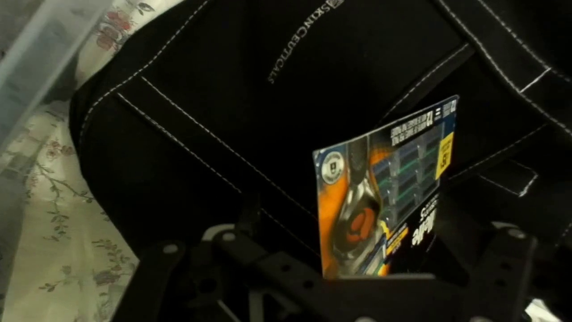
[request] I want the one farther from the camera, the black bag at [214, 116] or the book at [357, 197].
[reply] the black bag
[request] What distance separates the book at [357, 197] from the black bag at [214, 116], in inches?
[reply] approximately 6.3 inches
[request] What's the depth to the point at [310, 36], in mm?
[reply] approximately 243 millimeters
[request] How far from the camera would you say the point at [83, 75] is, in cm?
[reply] approximately 29.4 centimeters
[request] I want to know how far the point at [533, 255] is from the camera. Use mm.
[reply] approximately 105 millimeters
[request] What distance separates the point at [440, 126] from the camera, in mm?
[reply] approximately 251 millimeters
